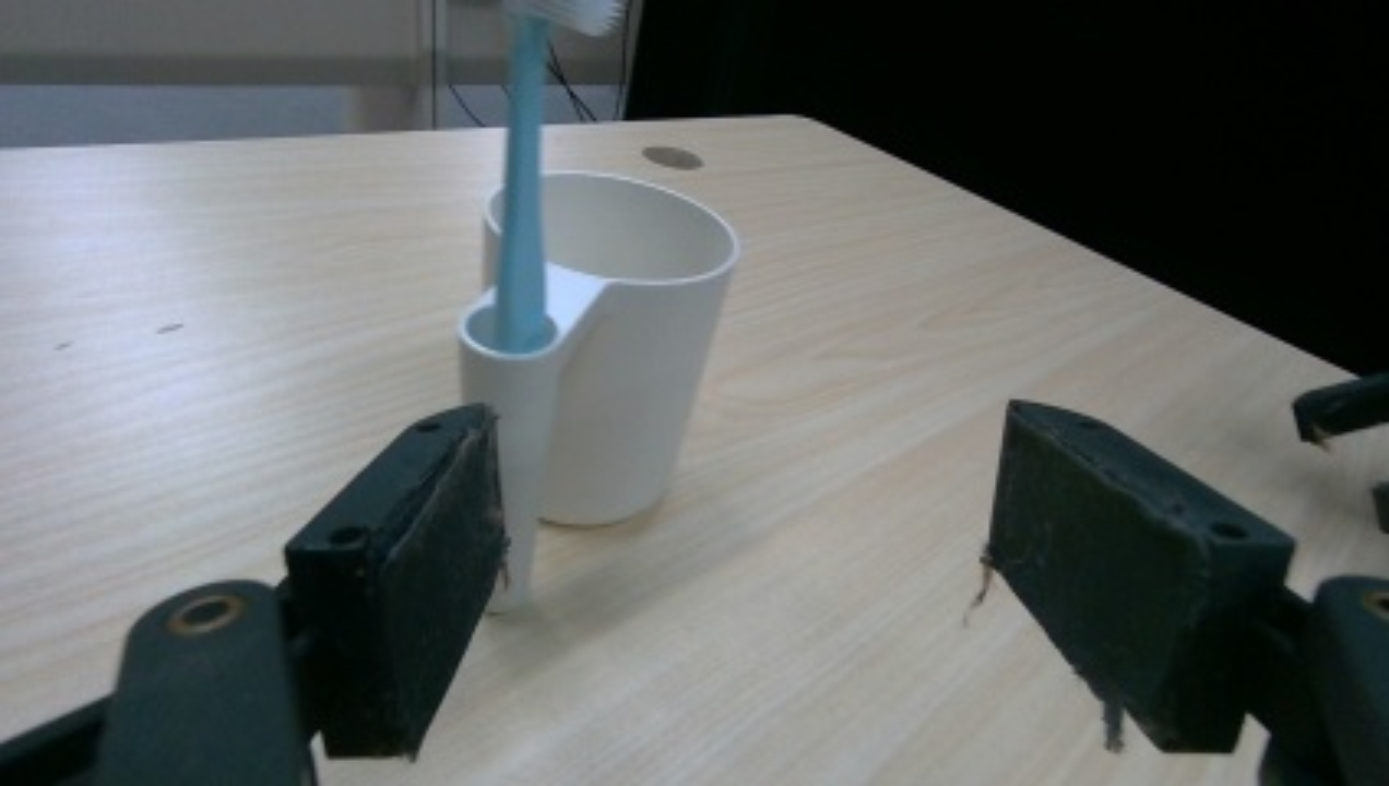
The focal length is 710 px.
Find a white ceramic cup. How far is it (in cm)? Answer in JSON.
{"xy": [633, 352], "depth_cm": 19.4}
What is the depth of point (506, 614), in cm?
20.8
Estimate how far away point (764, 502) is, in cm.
26.8
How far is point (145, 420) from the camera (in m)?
0.238
